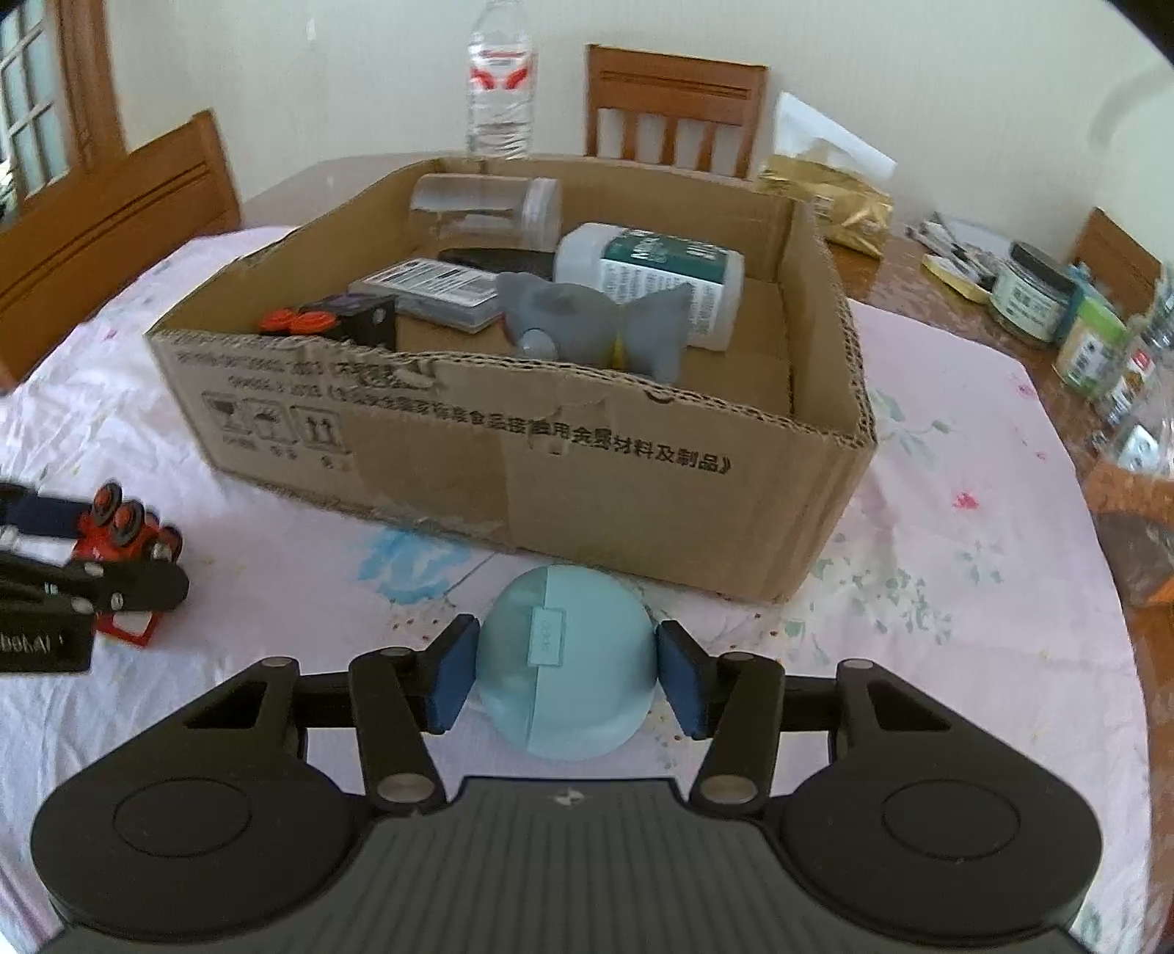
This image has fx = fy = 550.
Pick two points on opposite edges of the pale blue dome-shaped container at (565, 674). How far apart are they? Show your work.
Actual size ≈ 4.9 cm
Opposite edges: (559, 760), (574, 565)
Size in pixels = sqrt((574 - 559)^2 + (760 - 565)^2) = 196 px
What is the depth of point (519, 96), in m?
0.386
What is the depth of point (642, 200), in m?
0.300
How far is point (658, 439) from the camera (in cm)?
13.1
